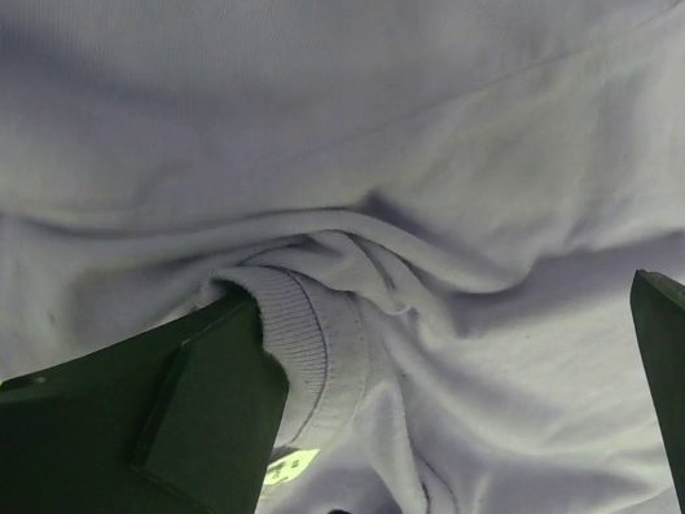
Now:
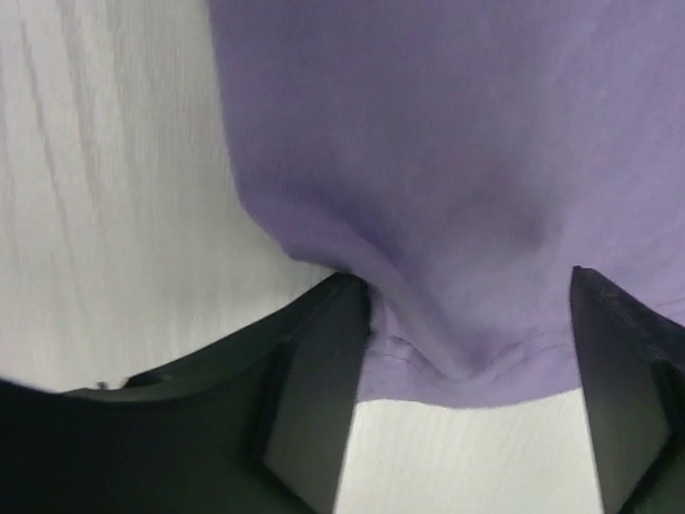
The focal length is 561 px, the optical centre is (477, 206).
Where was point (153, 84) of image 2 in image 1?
out of view
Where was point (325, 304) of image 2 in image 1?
on the gripper
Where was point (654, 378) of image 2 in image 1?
on the gripper
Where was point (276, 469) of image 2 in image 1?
on the gripper
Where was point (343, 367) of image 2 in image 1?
on the gripper
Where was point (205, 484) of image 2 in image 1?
on the gripper
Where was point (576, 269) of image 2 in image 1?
on the gripper
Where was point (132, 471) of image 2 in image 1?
on the gripper
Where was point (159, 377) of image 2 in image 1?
on the gripper
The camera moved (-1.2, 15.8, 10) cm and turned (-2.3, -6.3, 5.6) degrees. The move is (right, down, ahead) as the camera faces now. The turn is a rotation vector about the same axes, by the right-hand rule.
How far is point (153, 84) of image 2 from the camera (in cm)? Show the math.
Match in image 1: out of view, so can't triangulate
Depth by eye ≈ 11.2 cm
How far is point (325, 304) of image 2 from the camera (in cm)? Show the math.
Match in image 1: it moves with the camera, so can't triangulate
Depth by eye ≈ 11.2 cm
